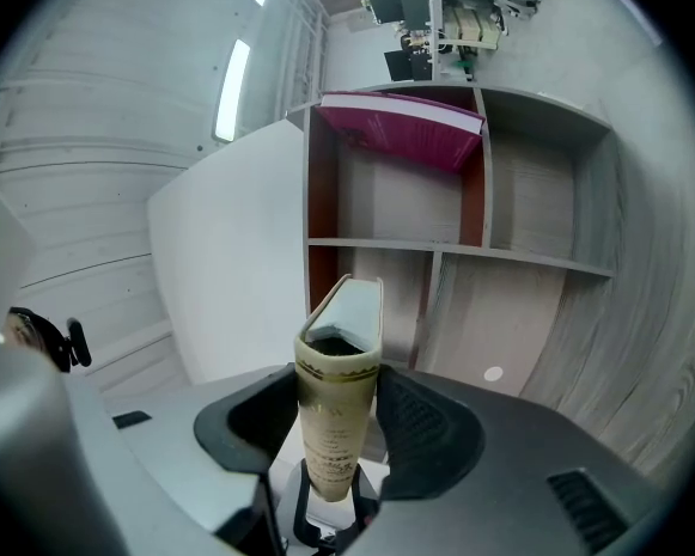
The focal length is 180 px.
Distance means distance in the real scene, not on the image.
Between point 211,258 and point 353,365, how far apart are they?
799 millimetres

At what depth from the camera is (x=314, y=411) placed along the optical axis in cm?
8.5

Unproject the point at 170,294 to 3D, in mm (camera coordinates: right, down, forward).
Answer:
(-1212, 115, 922)

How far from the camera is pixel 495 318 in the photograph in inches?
13.30

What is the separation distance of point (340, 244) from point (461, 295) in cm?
28.0

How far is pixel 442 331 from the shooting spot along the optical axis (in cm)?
38.2

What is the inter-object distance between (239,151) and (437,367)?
2.857ft

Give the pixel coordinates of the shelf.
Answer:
(525, 270)

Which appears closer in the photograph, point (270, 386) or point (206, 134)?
point (270, 386)

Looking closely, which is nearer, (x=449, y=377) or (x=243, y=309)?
(x=449, y=377)

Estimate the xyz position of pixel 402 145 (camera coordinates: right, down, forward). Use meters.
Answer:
(0.100, -0.235, 0.274)

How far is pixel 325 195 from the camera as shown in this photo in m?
0.34

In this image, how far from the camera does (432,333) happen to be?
385 millimetres

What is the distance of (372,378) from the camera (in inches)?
3.33

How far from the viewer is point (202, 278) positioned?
0.69m

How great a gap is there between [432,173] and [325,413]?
1.347 ft

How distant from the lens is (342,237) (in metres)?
0.41

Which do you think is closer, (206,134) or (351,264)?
(351,264)
